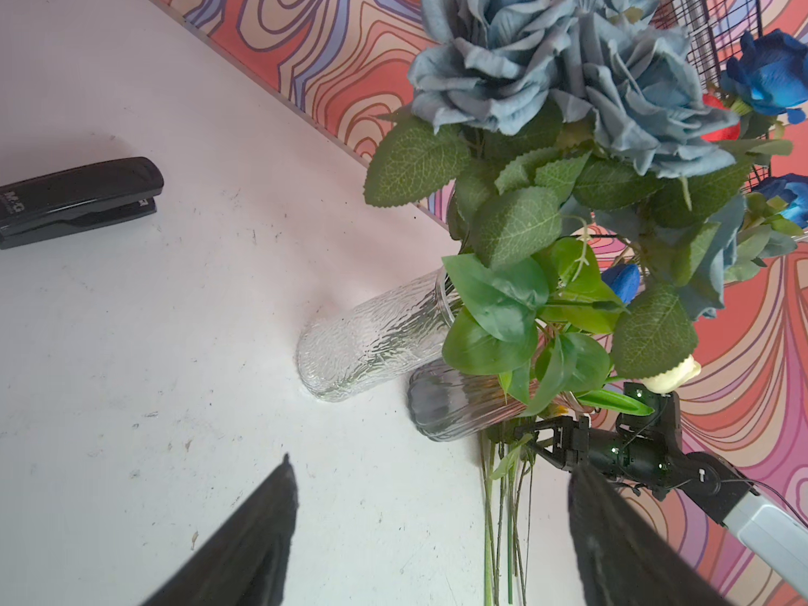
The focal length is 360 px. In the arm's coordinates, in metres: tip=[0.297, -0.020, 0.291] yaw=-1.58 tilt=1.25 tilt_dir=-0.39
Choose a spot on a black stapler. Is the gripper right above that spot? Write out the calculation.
Black stapler: at (69, 201)
Spot straight below the gripper: (126, 524)
Offset right in the image ≈ -0.114 m
Offset up in the image ≈ 0.174 m
Image right, in the arm's axes = (cos(yaw), sin(yaw)) = (cos(-1.58), sin(-1.58)) = (-0.009, -1.000)
Image up, in the arm's axes = (-sin(yaw), cos(yaw)) = (1.000, -0.009)
Move = offset right × image right + offset up × image up = -0.114 × (-0.009, -1.000) + 0.174 × (1.000, -0.009) = (0.175, 0.112) m
Target = tip + move = (0.297, -0.020) + (0.175, 0.112) = (0.472, 0.092) m
Distance to move = √(0.175² + 0.112²) = 0.208 m
Lined up (within 0.02 m)? 0.208 ≥ 0.02, so no
